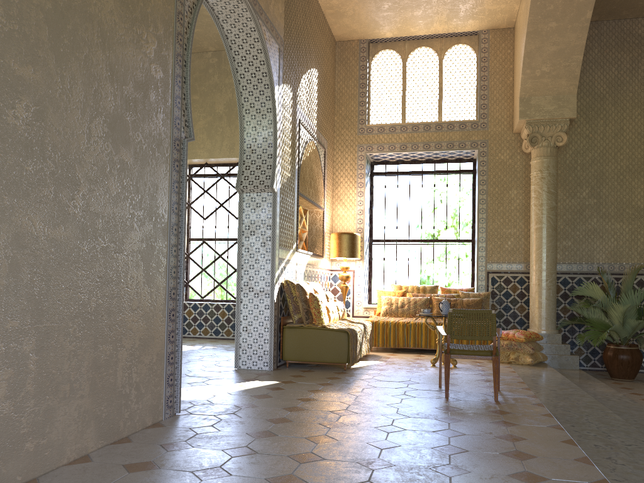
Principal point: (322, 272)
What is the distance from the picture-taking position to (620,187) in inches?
516

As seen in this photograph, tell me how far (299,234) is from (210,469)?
333 inches

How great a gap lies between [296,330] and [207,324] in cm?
597

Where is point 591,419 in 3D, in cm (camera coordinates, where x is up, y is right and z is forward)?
(-170, 312, 645)

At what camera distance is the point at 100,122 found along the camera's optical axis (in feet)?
15.8

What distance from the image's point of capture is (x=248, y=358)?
9.73 metres

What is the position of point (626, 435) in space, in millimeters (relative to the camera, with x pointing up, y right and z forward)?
(-1680, 3142, 5742)

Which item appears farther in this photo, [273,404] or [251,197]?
[251,197]

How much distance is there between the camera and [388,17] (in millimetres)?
13365

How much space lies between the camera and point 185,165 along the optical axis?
6317 mm

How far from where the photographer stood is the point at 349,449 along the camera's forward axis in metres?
5.03

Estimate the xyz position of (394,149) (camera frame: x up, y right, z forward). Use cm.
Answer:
(317, 185, 1430)

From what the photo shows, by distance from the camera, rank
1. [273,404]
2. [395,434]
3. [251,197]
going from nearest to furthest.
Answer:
1. [395,434]
2. [273,404]
3. [251,197]

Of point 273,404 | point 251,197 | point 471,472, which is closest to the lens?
point 471,472

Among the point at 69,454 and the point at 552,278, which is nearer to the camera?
the point at 69,454

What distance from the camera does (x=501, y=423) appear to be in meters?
6.13

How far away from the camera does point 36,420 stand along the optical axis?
162 inches

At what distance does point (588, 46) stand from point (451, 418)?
1114 cm

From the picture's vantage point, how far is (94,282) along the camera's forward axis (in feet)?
15.7

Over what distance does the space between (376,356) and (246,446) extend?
282 inches

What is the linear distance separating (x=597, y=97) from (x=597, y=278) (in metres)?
4.32

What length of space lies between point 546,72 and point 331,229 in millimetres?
6153

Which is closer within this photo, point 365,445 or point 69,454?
point 69,454
